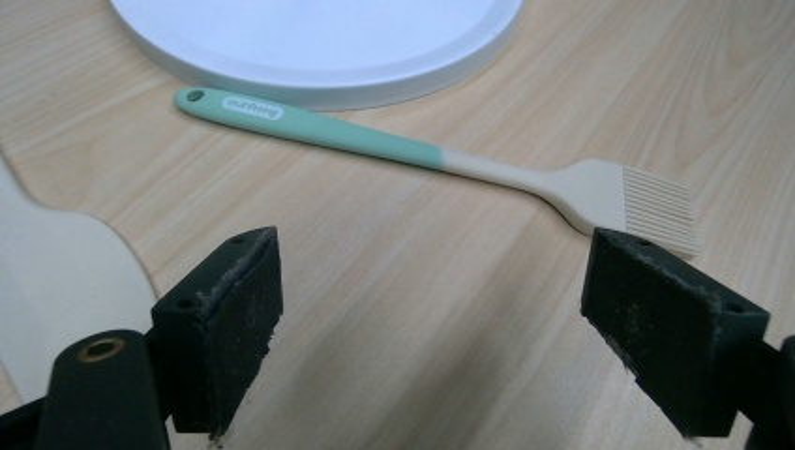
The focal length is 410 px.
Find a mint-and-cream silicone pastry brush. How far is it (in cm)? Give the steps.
Position in the image: (606, 195)
Opposite edges: (177, 103), (693, 219)
Size in pixels = √((693 − 177)² + (219 − 103)²) = 529 px
Physical size ≈ 20.1 cm
Depth = focal length × physical size / size in pixels = 410 × 20.1 / 529 = 15.6 cm
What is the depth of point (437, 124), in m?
0.170
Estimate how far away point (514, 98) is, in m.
0.181
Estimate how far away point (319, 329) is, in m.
0.126
